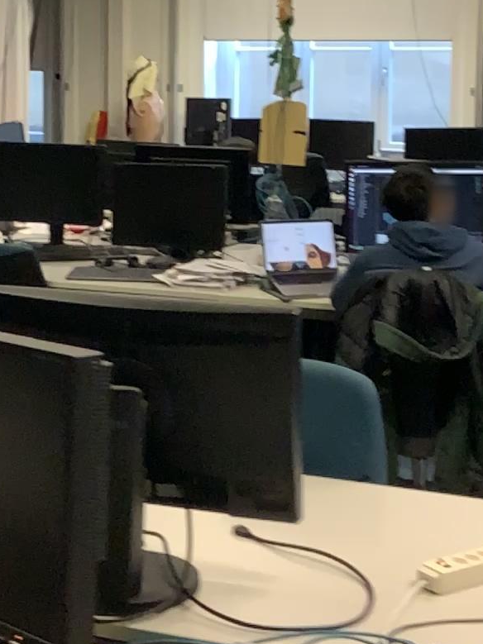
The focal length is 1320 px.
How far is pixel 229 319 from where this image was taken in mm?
2093

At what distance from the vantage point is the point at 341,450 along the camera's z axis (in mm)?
2796

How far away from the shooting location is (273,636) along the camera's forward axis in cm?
203

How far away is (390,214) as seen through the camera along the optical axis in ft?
14.6

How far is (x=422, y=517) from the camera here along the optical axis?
2496 mm

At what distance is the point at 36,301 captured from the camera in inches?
89.1

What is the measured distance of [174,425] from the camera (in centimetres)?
215
